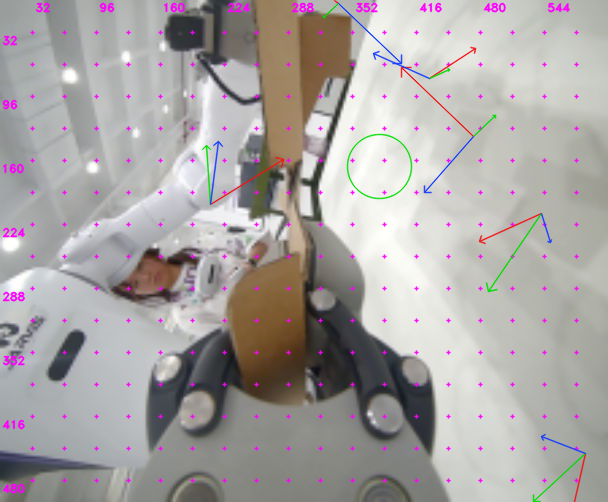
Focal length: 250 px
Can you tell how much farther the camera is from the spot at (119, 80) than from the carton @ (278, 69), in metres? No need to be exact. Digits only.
4.06
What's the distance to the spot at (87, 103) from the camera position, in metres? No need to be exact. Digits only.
3.78
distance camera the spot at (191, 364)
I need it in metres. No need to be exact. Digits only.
0.07
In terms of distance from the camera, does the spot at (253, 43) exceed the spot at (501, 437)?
Yes.
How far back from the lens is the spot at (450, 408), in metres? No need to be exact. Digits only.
0.19
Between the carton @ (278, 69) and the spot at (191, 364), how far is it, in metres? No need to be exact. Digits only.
0.10
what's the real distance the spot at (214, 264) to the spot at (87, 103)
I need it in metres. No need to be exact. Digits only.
5.00
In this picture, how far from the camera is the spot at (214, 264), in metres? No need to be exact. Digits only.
0.96
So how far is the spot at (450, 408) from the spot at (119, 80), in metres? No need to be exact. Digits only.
6.17
